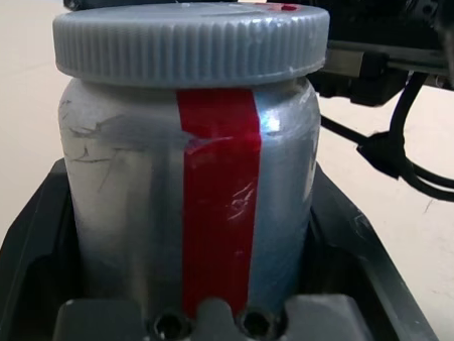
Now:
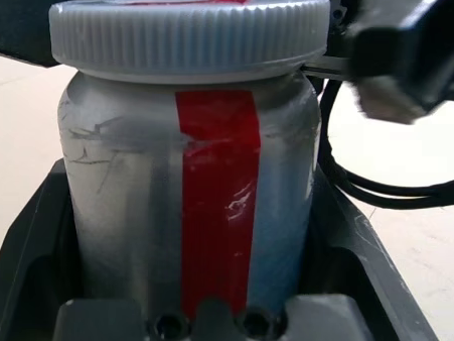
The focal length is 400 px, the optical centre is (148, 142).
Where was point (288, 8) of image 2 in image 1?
moved
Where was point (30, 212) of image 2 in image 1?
on the gripper
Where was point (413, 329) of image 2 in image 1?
on the gripper
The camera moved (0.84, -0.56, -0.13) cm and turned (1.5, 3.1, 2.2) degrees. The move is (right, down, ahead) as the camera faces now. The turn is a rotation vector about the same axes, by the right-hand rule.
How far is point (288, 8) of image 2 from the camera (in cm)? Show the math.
In image 1: it moved, so can't triangulate
Depth by eye ≈ 6.6 cm
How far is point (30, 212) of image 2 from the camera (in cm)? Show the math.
In image 1: it moves with the camera, so can't triangulate
Depth by eye ≈ 9.4 cm
